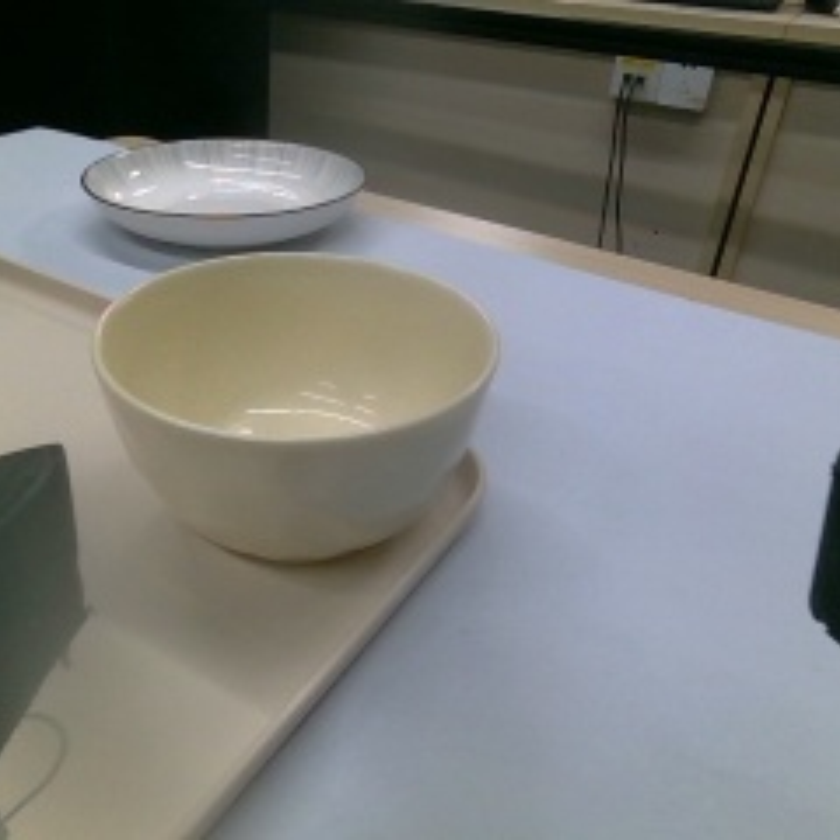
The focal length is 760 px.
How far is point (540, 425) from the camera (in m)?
0.31
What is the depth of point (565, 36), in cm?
114.1
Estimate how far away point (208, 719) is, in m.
0.19
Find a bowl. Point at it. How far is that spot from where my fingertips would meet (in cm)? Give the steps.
Where the fingertips would meet: at (436, 463), depth ~ 11.2 cm
Bowl: at (299, 365), depth ~ 30.1 cm
Forward = object depth - fingertip depth = 30.1 - 11.2 = 18.9 cm
Right of the fingertips ~ -3.9 cm
Down from the fingertips ~ -2.8 cm
Total distance = sqrt(forward**2 + right**2 + down**2) = sqrt(18.9**2 + (-3.9)**2 + (-2.8)**2) = 19.5 cm
